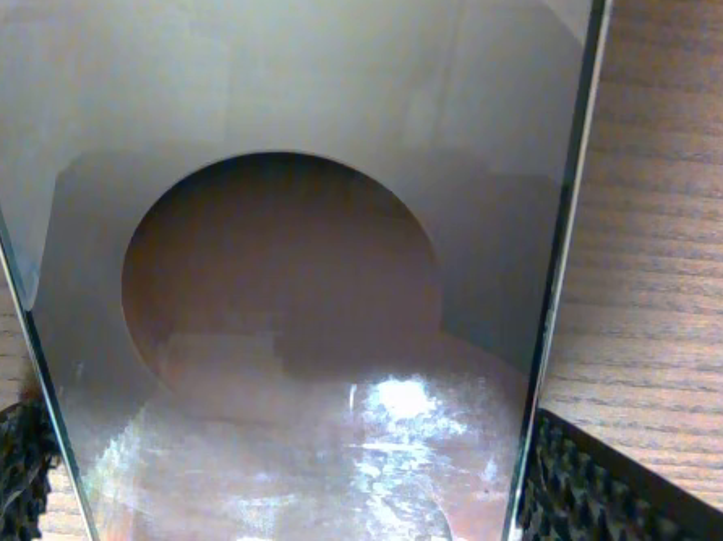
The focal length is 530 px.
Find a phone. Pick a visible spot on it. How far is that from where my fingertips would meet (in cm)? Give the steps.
Where the fingertips would meet: pixel (286, 436), depth ≈ 9.5 cm
Phone: pixel (276, 133), depth ≈ 7.3 cm
Ahead = object depth - fingertip depth = 7.3 - 9.5 = -2.2 cm
Right of the fingertips ≈ -0.1 cm
Down from the fingertips ≈ -5.0 cm
Distance = √(ahead² + right² + down²) = √((-2.2)² + (-0.1)² + (-5.0)²) = 5.5 cm
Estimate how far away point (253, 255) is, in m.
0.080
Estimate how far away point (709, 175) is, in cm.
7.7
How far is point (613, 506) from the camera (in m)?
0.067
